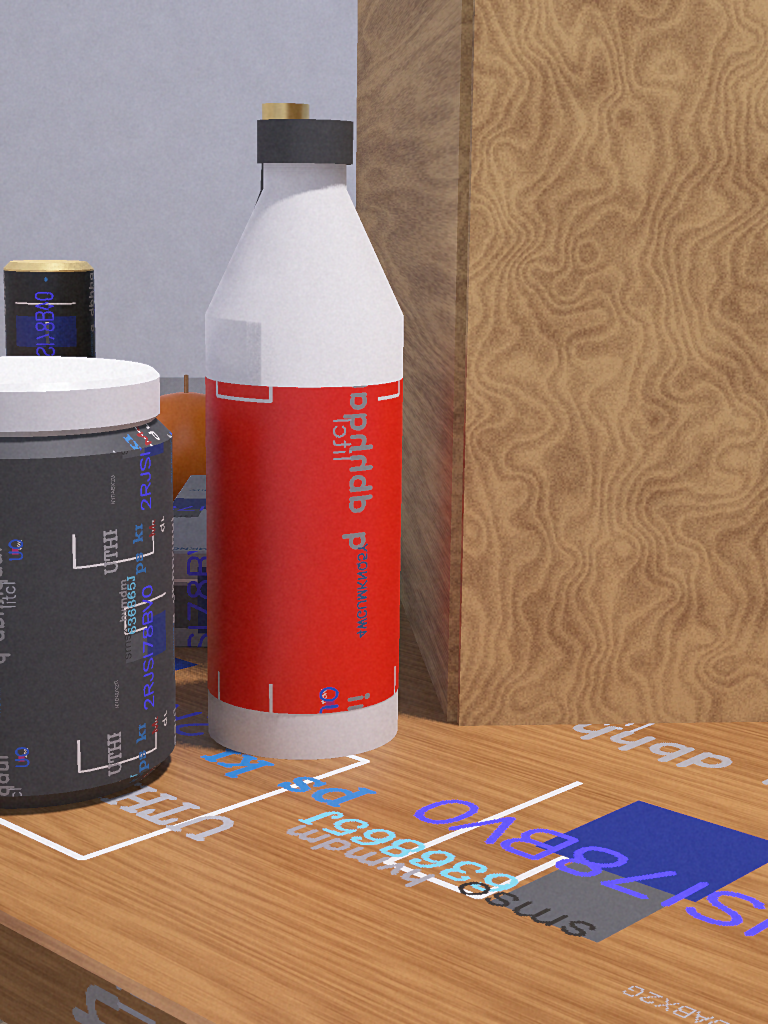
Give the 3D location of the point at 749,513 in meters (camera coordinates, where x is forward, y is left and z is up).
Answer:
(0.547, -0.122, -0.001)

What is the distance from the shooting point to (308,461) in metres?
0.50

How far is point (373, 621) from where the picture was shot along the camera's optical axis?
0.52 m

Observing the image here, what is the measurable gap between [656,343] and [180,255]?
3.96 meters

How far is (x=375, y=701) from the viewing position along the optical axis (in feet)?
1.73

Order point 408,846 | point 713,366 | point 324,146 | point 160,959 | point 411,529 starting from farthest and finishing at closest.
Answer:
point 411,529 → point 713,366 → point 324,146 → point 408,846 → point 160,959

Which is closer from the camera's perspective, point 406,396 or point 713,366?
point 713,366

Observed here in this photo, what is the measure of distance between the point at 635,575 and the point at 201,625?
183 millimetres

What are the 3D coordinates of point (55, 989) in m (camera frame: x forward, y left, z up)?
(0.391, 0.078, -0.114)

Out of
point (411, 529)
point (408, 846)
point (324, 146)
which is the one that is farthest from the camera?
point (411, 529)

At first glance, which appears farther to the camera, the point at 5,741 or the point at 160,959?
the point at 5,741

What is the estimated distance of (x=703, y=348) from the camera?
536 mm

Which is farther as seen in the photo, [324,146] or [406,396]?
[406,396]

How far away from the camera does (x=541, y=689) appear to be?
1.815ft

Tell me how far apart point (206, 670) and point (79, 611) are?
6.11 inches

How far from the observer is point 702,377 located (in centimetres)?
53.7

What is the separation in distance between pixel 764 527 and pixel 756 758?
3.06 inches

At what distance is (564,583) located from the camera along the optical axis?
1.794ft

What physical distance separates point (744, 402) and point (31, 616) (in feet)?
0.79

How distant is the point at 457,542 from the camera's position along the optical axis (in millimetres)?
546

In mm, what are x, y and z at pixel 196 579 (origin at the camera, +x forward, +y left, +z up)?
(638, 73, -26)

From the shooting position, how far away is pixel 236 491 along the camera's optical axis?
50.9 cm

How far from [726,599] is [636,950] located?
188mm
